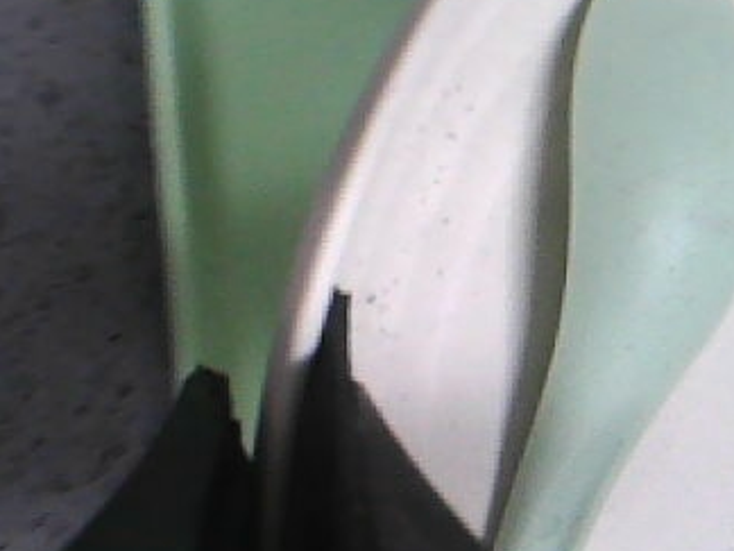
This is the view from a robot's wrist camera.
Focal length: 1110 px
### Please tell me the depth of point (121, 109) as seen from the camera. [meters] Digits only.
0.220

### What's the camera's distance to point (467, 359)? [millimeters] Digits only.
154

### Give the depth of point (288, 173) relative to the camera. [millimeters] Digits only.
239

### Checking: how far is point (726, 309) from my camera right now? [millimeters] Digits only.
180

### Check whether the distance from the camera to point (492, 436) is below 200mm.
yes

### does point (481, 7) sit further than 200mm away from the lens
no

